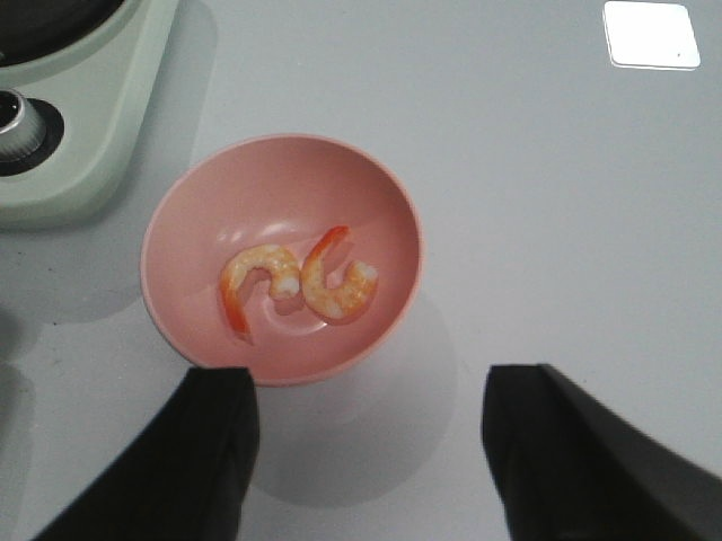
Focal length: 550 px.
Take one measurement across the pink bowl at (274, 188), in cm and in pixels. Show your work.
True size ≈ 13.2 cm
Opposite edges: (141, 259), (421, 259)
Size in the image = 421 − 141 = 280 px
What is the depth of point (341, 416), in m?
0.29
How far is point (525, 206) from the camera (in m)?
0.35
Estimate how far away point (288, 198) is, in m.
0.32
